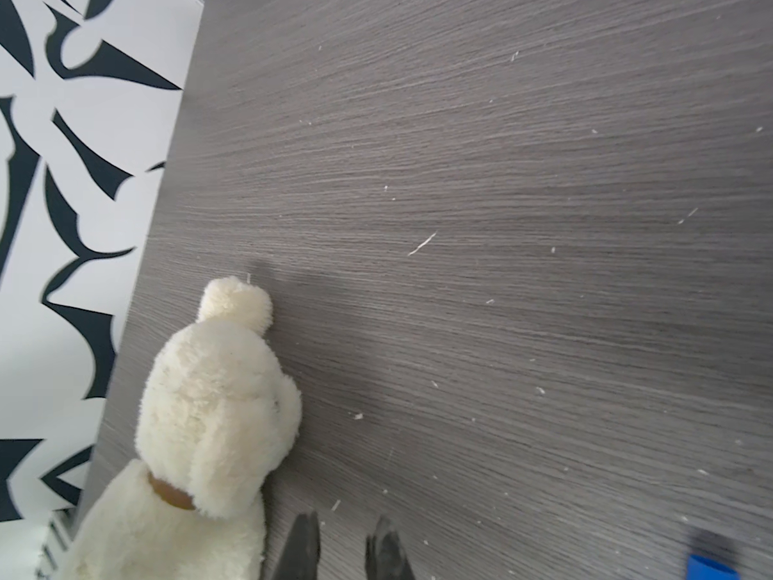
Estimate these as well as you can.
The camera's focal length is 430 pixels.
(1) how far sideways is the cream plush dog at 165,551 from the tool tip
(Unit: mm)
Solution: 119 millimetres to the left
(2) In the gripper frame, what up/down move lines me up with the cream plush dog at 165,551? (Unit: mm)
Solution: 160 millimetres down
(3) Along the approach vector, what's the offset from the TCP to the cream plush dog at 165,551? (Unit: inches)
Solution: 4.1 inches
